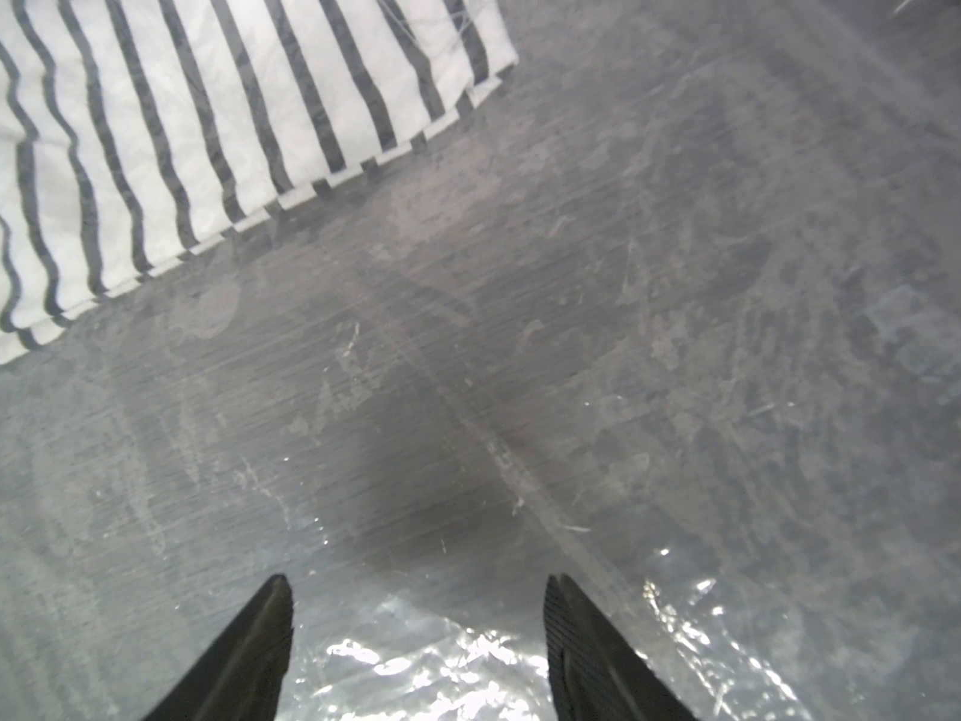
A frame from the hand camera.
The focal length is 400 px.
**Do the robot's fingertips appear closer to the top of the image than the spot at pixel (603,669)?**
Yes.

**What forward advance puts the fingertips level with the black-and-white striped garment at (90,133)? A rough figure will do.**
I'd say 110 mm.

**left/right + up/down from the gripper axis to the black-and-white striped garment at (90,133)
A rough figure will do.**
Go 131 mm left and 92 mm up.

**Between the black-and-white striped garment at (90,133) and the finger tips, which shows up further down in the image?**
The finger tips are further down in the image.

